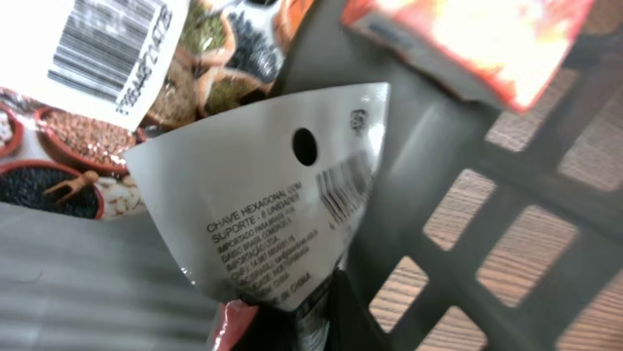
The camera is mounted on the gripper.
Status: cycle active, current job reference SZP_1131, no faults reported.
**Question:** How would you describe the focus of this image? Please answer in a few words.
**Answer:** Soft, with blurred areas

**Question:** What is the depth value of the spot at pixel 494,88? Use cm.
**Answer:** about 7.8 cm

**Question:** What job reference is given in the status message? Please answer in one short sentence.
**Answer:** The job reference is SZP_1131.

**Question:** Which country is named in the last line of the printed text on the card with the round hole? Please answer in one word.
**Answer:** China

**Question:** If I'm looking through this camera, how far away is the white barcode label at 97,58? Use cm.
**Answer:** about 6.1 cm

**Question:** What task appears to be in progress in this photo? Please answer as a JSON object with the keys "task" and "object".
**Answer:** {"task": "handling a packaged item at a crate", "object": "product with a printed hang card"}

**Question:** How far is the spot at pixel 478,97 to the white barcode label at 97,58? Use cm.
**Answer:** about 9.3 cm

